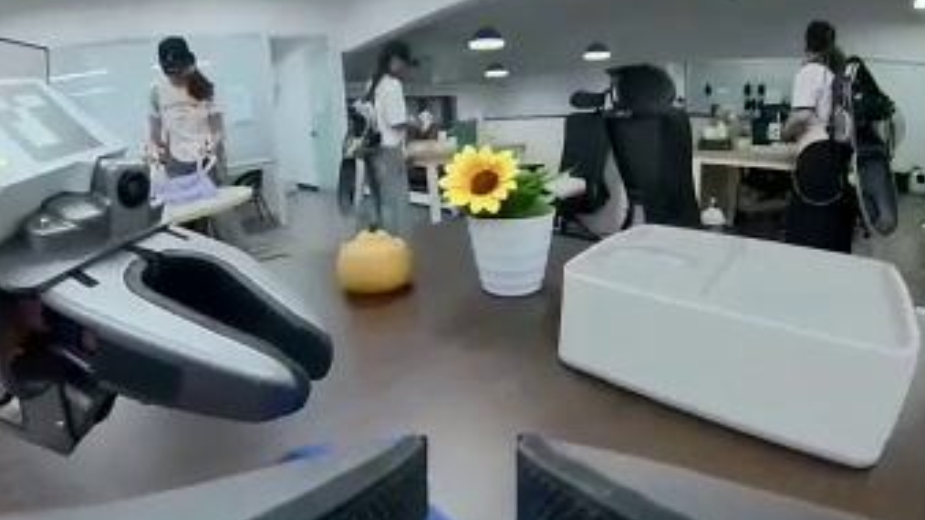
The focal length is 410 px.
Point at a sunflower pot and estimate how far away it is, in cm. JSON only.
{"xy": [513, 250], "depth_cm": 47.6}
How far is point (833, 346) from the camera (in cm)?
19.5
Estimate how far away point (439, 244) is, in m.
0.731
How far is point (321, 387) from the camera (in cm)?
32.9
